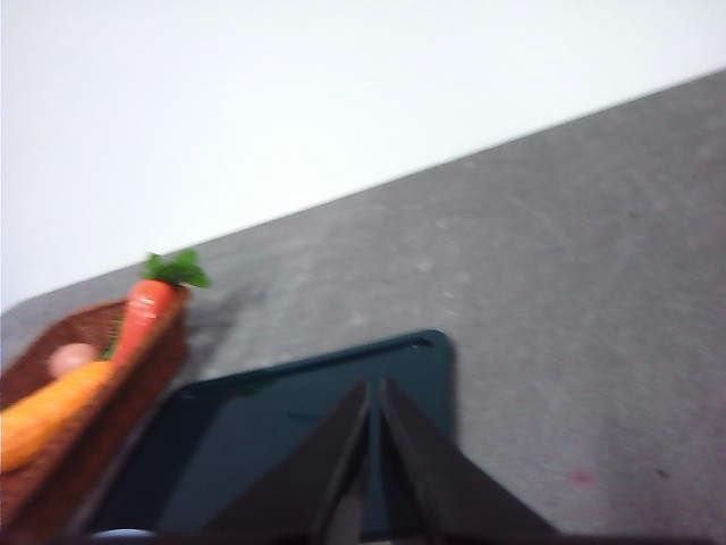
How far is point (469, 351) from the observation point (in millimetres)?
369

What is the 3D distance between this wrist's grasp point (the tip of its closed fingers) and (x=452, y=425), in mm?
207

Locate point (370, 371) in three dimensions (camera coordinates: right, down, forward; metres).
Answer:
(-0.001, 0.077, 0.388)

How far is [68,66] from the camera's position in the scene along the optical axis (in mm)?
698

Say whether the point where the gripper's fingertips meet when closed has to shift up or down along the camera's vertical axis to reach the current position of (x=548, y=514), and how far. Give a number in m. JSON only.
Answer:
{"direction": "down", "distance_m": 0.088}

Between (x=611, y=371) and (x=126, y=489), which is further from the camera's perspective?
(x=126, y=489)

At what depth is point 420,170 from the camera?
729 mm

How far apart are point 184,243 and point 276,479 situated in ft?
2.688

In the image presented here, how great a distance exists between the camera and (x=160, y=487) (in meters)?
0.369

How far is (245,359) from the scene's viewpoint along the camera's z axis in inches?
18.80

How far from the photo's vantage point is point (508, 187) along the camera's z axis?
57.2 centimetres

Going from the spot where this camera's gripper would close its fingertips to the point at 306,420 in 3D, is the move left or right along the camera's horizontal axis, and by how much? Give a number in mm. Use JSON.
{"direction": "left", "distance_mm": 48}

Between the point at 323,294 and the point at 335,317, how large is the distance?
54 mm

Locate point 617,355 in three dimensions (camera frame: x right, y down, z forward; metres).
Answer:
(0.150, 0.052, 0.315)

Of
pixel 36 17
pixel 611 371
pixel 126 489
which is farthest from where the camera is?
pixel 36 17

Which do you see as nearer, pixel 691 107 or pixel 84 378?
pixel 84 378

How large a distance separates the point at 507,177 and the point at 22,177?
733mm

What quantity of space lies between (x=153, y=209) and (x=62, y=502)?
524 mm

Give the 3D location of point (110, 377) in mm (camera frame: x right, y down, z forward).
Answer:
(-210, 86, 414)

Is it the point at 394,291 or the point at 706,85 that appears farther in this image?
the point at 706,85

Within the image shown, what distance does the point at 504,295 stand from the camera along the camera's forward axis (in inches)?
16.11

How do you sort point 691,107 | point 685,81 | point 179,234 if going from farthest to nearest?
point 179,234 > point 685,81 > point 691,107

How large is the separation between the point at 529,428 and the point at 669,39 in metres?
0.542

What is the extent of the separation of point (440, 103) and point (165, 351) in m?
0.451

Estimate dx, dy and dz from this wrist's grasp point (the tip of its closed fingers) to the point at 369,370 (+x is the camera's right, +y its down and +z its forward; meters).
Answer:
(-0.003, 0.047, 0.267)

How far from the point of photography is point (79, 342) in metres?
0.572

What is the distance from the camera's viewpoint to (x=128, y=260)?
870 mm
